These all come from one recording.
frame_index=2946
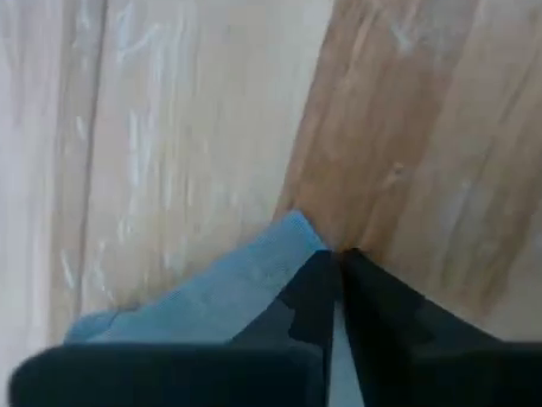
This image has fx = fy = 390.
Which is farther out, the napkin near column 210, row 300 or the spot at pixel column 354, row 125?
the napkin near column 210, row 300
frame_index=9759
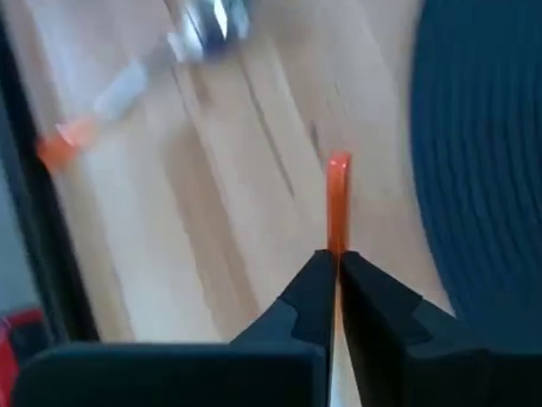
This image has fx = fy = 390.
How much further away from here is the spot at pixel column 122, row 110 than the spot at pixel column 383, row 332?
0.208 meters
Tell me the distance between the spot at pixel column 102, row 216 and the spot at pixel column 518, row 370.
0.289 meters
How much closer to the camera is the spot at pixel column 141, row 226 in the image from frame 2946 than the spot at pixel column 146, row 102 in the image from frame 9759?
0.124 meters
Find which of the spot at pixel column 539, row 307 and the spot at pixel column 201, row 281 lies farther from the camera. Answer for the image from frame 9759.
the spot at pixel column 201, row 281
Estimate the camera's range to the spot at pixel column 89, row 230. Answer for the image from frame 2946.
0.149 meters
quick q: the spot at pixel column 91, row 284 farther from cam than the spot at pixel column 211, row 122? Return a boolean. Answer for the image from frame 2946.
true
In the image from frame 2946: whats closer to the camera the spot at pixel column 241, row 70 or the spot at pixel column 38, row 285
the spot at pixel column 241, row 70
